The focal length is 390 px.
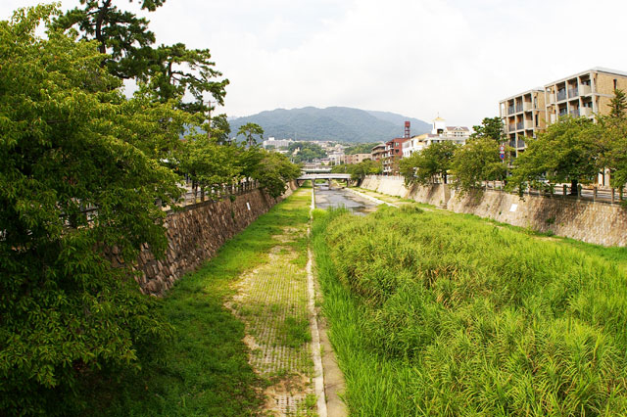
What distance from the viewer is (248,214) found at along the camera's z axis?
31.7m

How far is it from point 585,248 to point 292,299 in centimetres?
1641

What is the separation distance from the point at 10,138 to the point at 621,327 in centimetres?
1163

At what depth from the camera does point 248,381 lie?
799cm

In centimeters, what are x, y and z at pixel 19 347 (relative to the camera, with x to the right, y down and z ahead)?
(-334, 157, 446)

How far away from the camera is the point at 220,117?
32.7m

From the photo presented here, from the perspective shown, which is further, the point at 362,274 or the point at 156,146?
the point at 362,274

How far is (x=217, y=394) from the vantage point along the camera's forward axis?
7422mm

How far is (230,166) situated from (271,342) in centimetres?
1316

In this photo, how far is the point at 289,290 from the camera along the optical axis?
14273 millimetres

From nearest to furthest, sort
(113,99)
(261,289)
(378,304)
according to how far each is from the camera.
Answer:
(113,99) → (378,304) → (261,289)

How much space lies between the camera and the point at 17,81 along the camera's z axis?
532 cm

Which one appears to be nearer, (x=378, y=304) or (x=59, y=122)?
(x=59, y=122)

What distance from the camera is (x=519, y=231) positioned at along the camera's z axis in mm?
27000

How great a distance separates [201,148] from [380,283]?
11.3m

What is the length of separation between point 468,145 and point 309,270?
2645 cm

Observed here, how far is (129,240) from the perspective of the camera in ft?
22.0

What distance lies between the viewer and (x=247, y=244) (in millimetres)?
22672

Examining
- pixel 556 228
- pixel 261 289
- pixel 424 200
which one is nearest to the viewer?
pixel 261 289

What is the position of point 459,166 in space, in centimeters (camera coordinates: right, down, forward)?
(1362, -387, 3659)

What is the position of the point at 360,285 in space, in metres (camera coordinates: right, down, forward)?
(1.43, 2.37, 12.11)

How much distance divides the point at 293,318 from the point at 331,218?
1585 cm

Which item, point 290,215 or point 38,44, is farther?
point 290,215
